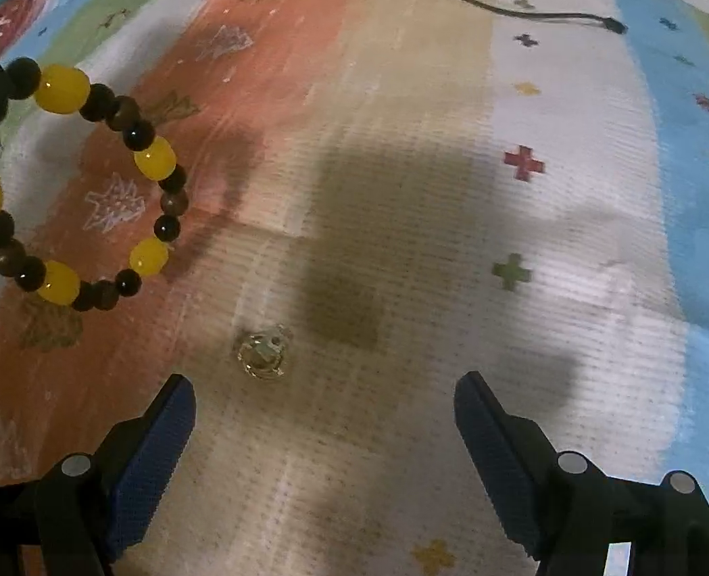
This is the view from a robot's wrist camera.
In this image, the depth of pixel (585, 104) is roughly 19 cm.
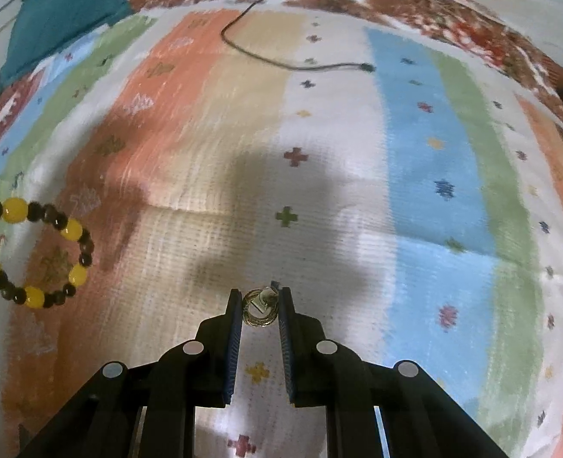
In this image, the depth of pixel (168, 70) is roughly 27 cm.
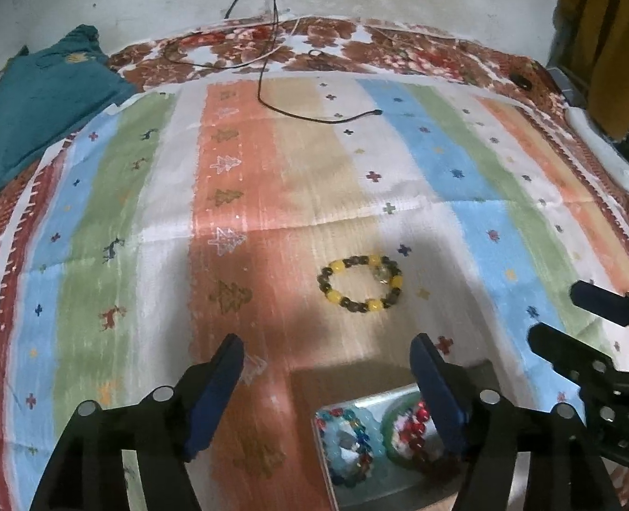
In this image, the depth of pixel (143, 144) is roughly 38 cm.
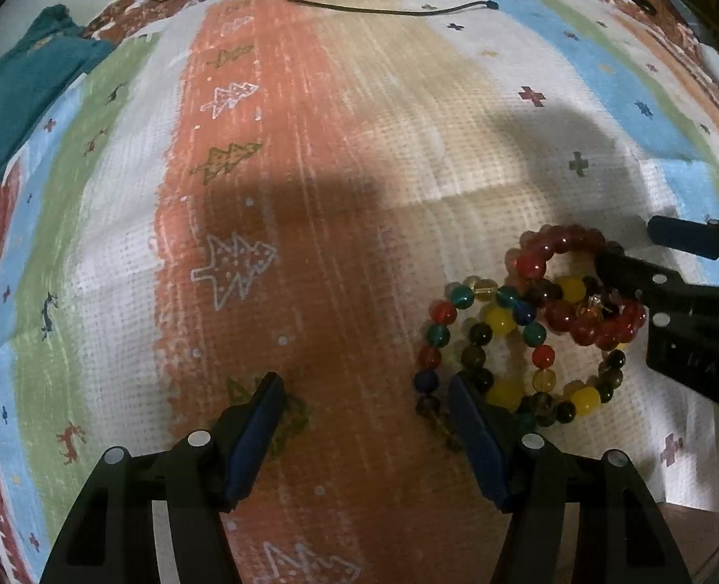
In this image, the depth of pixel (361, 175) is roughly 14 cm.
